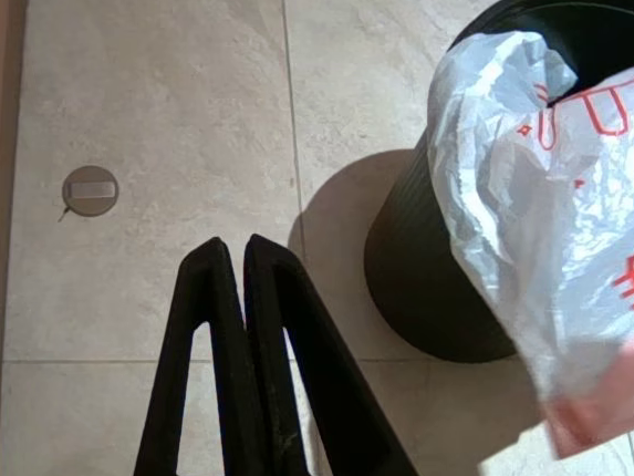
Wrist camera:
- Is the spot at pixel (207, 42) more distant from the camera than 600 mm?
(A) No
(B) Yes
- (B) Yes
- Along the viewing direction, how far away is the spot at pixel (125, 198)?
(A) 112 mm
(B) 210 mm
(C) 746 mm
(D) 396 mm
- (C) 746 mm
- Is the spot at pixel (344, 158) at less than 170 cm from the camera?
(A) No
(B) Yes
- (B) Yes
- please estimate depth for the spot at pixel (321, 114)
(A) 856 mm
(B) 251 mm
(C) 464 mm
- (A) 856 mm
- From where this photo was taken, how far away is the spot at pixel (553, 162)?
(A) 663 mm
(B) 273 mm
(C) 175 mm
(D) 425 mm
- (D) 425 mm
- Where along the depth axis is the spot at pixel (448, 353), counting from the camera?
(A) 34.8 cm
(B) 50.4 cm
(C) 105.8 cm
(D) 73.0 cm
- (D) 73.0 cm
